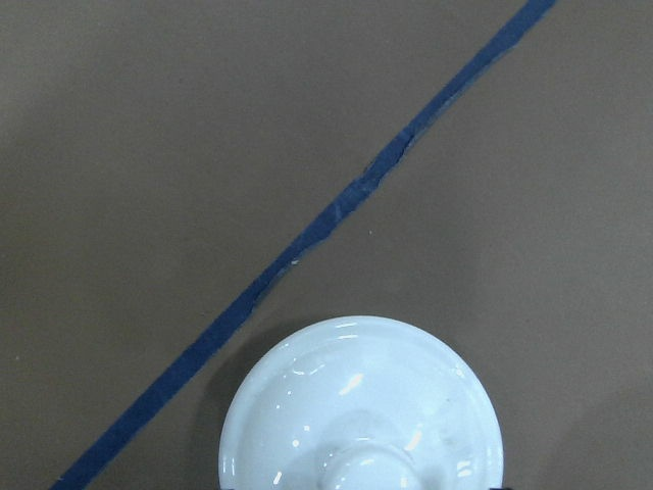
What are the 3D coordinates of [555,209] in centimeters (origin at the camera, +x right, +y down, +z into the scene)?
(9.7, -1.6, 20.0)

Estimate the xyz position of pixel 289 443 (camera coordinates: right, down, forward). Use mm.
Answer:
(-13, 71, 170)

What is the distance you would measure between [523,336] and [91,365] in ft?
0.58

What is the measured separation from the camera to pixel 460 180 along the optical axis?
20.0cm

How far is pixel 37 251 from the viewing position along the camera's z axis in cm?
19.3

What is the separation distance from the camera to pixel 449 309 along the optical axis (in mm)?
196

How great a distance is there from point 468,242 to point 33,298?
0.18 meters

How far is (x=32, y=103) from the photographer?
0.651 feet

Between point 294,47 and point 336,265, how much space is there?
9.6cm

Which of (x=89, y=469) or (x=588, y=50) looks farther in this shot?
(x=588, y=50)

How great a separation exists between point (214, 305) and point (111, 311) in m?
0.04

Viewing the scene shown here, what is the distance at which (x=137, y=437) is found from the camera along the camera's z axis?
7.37 inches

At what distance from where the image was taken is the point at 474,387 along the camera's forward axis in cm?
17.7

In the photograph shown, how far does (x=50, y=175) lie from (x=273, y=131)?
0.309ft

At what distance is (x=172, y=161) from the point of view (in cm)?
19.8

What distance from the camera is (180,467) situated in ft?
0.61

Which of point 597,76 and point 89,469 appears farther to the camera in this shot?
point 597,76

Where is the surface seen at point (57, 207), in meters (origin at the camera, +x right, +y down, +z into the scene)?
(-0.111, -0.016, 0.195)

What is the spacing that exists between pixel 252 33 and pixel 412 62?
70 mm

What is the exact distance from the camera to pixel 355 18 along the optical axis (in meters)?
0.21
